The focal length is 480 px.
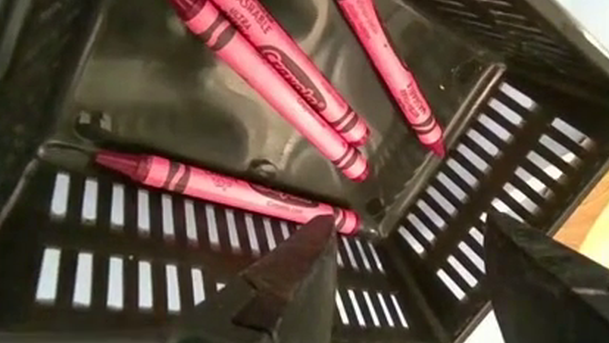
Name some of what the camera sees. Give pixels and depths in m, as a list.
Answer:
- black slotted basket (74,75): 0.128 m

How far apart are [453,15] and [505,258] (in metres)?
0.081

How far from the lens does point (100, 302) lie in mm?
117

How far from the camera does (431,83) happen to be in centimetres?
16.5

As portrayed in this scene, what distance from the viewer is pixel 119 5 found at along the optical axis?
0.123m

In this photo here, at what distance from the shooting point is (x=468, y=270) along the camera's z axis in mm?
169

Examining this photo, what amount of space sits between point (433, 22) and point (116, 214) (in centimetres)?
11.1

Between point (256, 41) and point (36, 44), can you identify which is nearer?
point (36, 44)

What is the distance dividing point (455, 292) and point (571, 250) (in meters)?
0.096

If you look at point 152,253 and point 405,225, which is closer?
point 152,253

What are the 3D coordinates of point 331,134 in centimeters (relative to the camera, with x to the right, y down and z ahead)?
(0.9, -1.2, 15.4)

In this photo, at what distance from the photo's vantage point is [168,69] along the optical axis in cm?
13.5

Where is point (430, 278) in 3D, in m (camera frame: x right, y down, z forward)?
(0.048, 0.041, 0.178)

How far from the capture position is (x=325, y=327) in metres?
0.092

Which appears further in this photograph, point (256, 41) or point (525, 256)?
point (256, 41)

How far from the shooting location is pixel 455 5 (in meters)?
0.128

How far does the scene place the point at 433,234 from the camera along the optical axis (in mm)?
181

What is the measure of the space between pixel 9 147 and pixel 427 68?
4.76 inches
